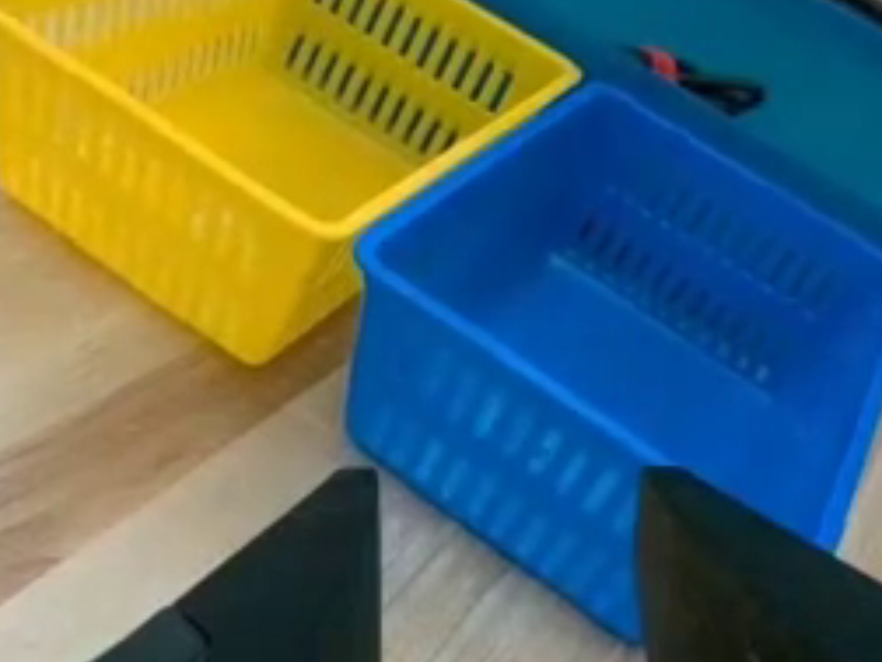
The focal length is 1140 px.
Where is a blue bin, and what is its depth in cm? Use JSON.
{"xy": [631, 316], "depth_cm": 35.7}
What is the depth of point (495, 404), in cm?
23.2
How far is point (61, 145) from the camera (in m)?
0.266
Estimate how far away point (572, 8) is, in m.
0.528
